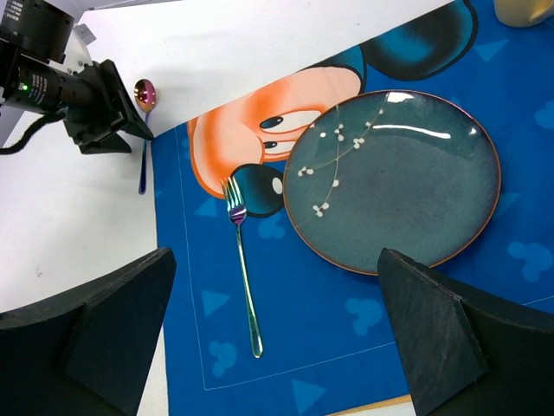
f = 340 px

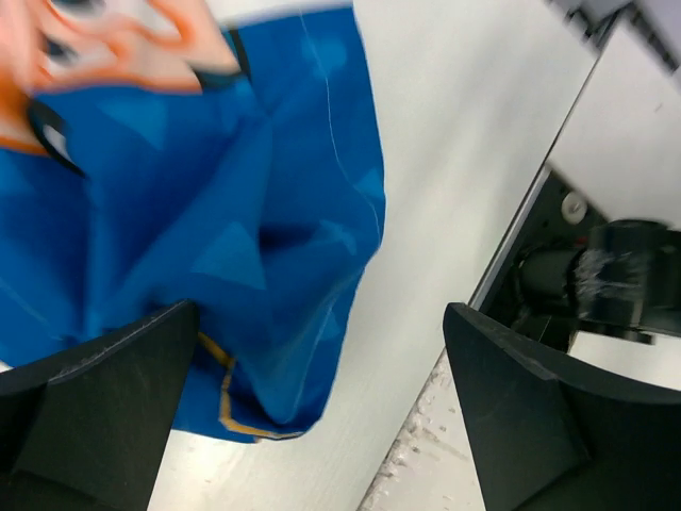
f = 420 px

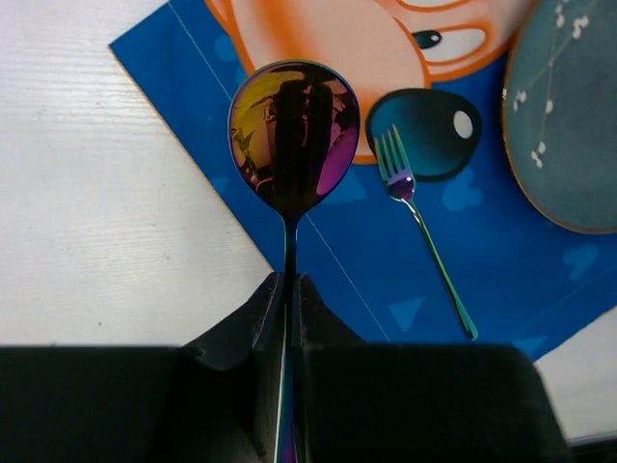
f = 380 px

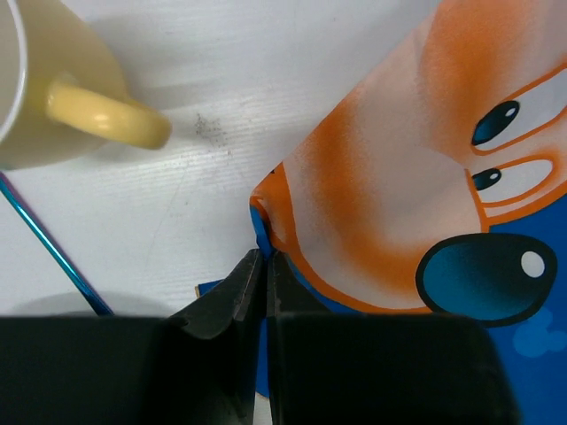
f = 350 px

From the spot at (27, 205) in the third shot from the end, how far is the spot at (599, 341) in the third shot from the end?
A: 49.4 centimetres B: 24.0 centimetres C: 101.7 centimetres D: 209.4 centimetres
A
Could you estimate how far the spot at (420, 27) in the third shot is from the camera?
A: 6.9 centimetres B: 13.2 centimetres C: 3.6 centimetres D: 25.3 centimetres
D
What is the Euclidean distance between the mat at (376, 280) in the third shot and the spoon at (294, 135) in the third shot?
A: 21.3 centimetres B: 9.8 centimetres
A
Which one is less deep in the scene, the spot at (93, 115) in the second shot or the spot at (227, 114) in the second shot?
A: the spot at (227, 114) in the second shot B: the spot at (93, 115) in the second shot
B
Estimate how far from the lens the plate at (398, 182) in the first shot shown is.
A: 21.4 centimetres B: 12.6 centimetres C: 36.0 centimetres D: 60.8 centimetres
C
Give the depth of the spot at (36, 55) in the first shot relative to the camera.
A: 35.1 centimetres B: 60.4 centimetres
A
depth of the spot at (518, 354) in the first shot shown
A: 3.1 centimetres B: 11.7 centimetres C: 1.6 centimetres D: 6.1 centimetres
D
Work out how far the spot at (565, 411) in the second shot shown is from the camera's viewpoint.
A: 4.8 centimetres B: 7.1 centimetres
B
